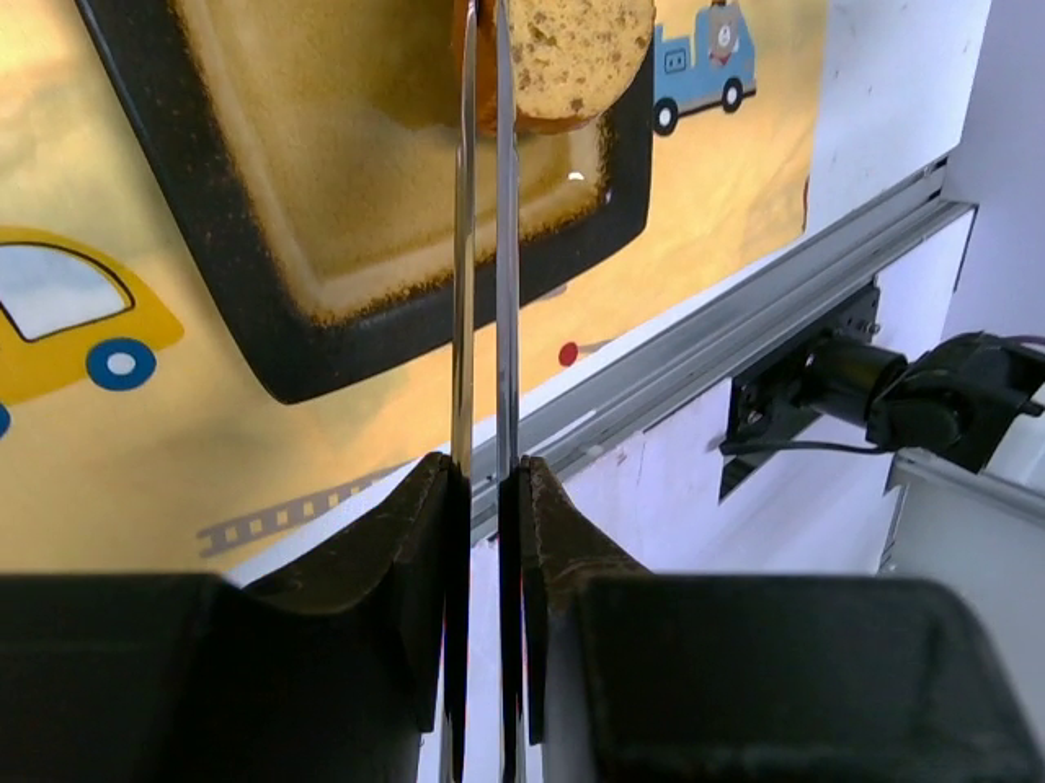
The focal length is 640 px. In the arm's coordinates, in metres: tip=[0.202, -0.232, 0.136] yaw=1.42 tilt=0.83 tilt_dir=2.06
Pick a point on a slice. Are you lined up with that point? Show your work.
Slice: pixel (578, 49)
Where the gripper would land if lowered straight down: (304, 354)
Gap right in the image ≈ 0.089 m
Gap up in the image ≈ 0.093 m
Image right, in the arm's axes = (cos(yaw), sin(yaw)) = (cos(1.42), sin(1.42)) = (0.150, 0.989)
Image up, in the arm's axes = (-sin(yaw), cos(yaw)) = (-0.989, 0.150)
Move = gap right × image right + gap up × image up = 0.089 × (0.150, 0.989) + 0.093 × (-0.989, 0.150) = (-0.079, 0.102) m
Goal = tip + move = (0.202, -0.232) + (-0.079, 0.102) = (0.123, -0.130) m
Distance to move = √((-0.079)² + 0.102²) = 0.129 m
Lined up (within 0.02 m)? 0.129 ≥ 0.02, so no
